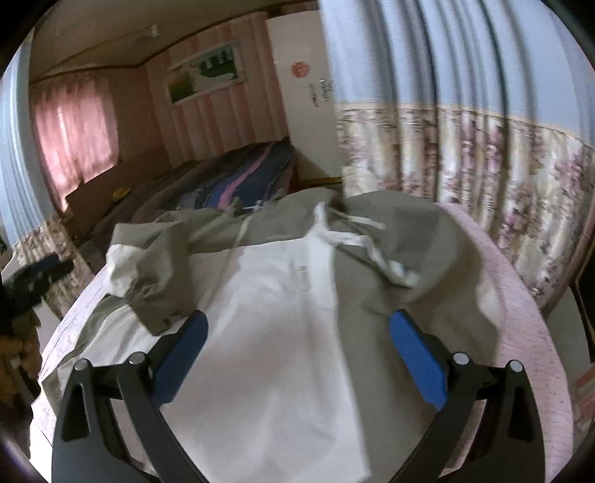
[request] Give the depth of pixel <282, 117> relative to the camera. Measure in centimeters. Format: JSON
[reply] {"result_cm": 275.0}
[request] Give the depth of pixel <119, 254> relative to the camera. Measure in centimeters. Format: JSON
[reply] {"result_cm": 34.0}
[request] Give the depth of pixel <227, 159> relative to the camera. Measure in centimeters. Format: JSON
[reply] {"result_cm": 244.8}
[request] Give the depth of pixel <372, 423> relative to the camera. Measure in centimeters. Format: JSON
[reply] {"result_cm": 12.4}
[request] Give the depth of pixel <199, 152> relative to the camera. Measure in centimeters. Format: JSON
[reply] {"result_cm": 311.6}
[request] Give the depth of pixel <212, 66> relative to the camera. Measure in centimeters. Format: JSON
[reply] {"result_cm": 232.2}
